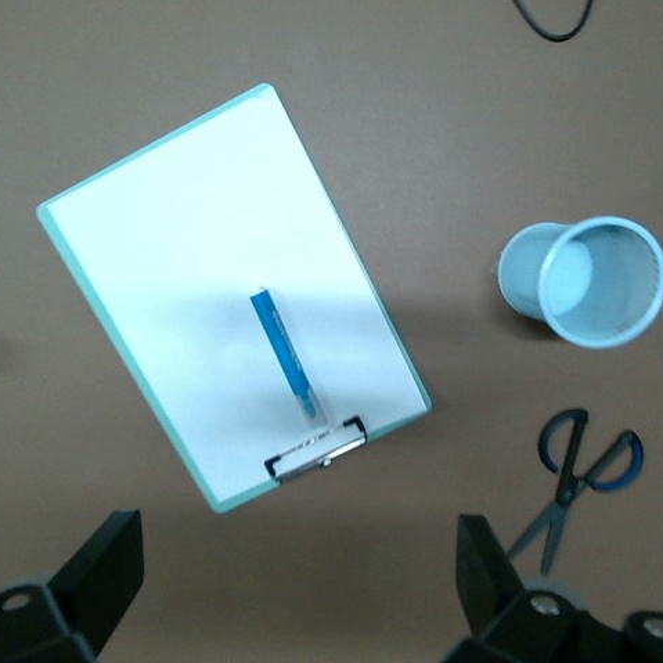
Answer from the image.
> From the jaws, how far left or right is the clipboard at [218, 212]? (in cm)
left 8.8 cm
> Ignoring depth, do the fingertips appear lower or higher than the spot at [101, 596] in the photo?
higher
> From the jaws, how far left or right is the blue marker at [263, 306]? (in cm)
left 4.9 cm
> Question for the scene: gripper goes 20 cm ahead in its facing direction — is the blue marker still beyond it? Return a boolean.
true
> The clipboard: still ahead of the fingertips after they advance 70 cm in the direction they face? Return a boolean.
false
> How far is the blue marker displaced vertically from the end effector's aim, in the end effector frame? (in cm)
up 4.9 cm
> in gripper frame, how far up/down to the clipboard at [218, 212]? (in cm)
up 12.7 cm
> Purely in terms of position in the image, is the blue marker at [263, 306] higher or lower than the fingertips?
higher
